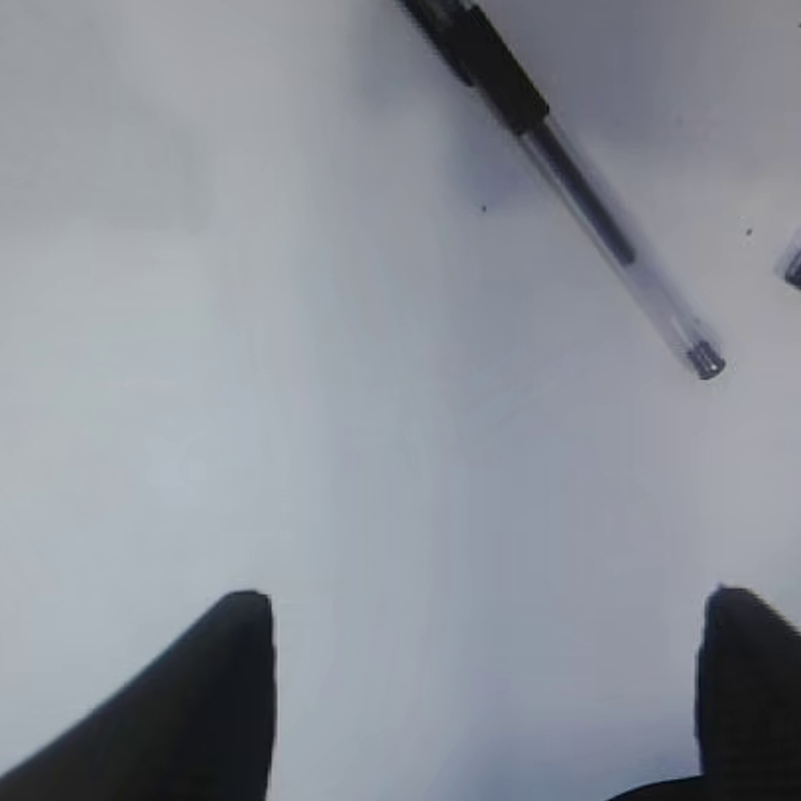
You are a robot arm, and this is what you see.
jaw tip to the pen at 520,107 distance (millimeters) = 155
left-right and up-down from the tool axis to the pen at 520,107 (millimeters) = 9 right, 56 up
